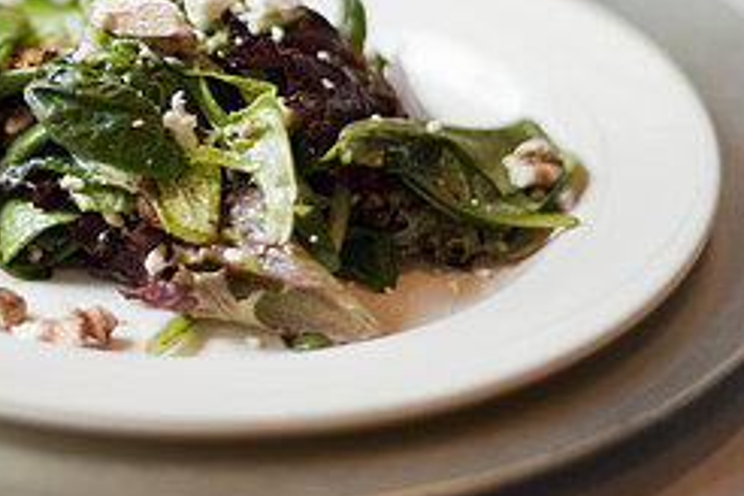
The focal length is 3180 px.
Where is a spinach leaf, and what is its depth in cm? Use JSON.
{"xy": [458, 170], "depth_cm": 61.0}
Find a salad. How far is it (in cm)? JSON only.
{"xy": [152, 149], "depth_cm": 59.5}
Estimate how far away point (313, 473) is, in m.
0.534
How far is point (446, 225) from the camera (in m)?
0.611
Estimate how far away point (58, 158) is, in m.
0.606
